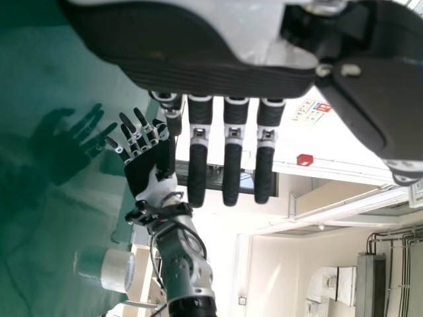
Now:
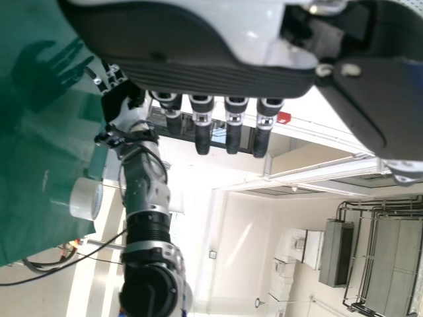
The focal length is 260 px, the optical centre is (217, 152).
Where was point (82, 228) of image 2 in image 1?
[114, 298]
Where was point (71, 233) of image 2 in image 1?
[104, 306]
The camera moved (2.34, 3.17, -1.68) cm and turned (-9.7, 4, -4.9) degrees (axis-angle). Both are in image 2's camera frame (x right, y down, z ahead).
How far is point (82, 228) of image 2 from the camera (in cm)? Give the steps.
Same point in image 1: (114, 298)
Lens distortion: too large to triangulate
Depth by eye ≈ 50.1 cm
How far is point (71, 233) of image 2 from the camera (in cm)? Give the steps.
Same point in image 1: (104, 306)
Lens distortion: too large to triangulate
Depth by eye ≈ 44.1 cm
